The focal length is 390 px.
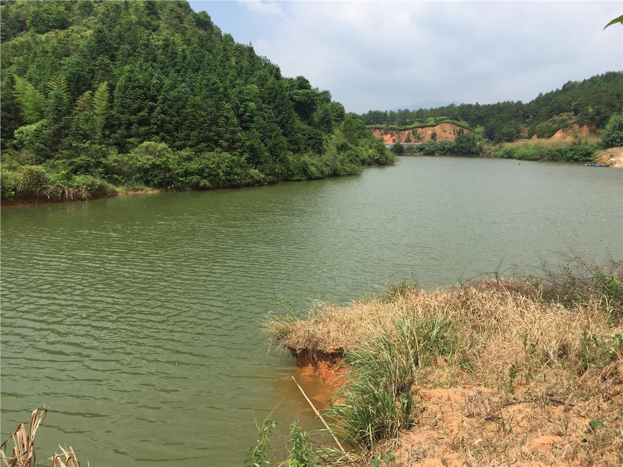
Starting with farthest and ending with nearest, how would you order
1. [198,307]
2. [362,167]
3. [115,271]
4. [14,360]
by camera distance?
[362,167], [115,271], [198,307], [14,360]

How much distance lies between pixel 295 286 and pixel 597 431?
9.23m

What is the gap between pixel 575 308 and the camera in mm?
6621

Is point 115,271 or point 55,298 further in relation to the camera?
point 115,271

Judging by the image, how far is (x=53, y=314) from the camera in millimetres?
10156

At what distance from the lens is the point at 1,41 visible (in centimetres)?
6072

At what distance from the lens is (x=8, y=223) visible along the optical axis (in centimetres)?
2038

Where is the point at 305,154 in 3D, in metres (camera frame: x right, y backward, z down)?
(-0.75, -48.06, -9.78)

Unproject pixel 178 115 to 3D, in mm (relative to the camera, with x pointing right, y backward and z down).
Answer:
(-12526, -36719, -11193)

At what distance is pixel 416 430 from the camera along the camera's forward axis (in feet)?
14.9

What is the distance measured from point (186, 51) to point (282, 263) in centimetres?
4612

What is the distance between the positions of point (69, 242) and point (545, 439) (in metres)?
18.5

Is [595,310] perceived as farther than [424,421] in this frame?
Yes

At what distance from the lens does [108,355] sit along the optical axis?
822 cm

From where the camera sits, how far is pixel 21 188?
2458 cm

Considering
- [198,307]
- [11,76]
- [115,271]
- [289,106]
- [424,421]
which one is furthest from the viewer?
[289,106]

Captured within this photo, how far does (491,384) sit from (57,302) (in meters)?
11.2

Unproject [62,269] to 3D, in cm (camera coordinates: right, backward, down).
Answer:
(-871, -1360, 125)

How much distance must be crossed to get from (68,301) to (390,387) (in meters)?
9.84

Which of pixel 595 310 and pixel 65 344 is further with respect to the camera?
pixel 65 344

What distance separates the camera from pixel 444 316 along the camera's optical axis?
691 cm

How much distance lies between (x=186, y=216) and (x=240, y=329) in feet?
49.8

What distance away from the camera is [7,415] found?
639 centimetres
